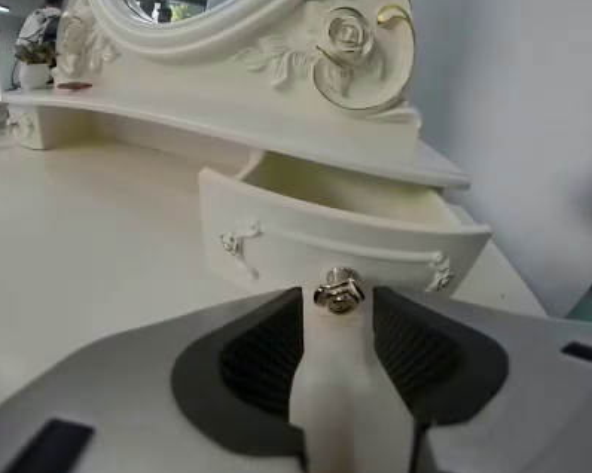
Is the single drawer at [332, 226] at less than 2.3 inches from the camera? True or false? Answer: False
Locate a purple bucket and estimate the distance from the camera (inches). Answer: I don't see any purple bucket in this image.
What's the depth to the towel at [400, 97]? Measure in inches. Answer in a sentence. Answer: No towel in view, so I can't say.
